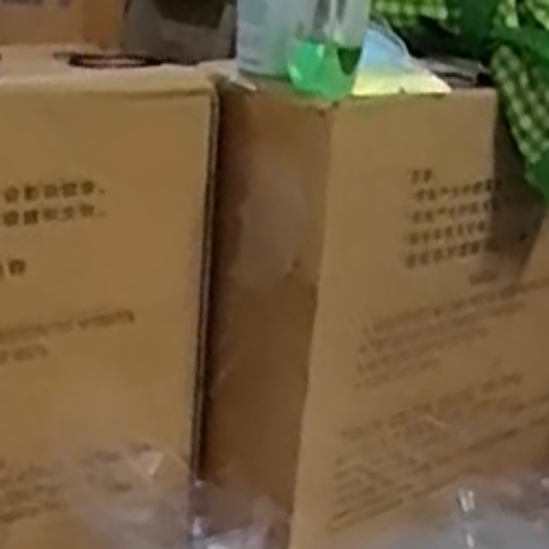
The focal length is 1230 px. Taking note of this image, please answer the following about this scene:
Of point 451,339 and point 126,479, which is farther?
point 451,339

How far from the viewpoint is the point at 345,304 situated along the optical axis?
24.97 inches

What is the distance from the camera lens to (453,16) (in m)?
0.707

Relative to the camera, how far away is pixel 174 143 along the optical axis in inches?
24.20

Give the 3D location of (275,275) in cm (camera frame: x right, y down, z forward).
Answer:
(0.1, 0.1, 62.7)

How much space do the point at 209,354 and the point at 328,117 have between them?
0.484 feet

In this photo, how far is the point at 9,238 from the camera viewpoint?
0.575 m

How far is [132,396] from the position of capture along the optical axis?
2.104 feet

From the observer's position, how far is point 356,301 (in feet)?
2.104

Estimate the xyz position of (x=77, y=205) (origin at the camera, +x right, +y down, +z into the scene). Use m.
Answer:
(-0.094, -0.033, 0.593)

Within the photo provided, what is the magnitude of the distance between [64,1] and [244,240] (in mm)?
250

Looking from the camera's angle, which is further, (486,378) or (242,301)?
(486,378)

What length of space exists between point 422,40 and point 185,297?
0.214m

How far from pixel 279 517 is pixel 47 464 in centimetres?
12.7

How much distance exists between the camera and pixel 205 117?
626 millimetres

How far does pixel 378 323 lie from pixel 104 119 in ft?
0.599

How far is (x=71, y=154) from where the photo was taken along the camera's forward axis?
0.581 meters

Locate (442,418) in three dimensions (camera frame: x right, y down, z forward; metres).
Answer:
(0.100, 0.086, 0.734)

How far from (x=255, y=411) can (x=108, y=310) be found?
0.099m

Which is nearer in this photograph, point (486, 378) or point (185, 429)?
point (185, 429)

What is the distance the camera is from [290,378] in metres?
0.640
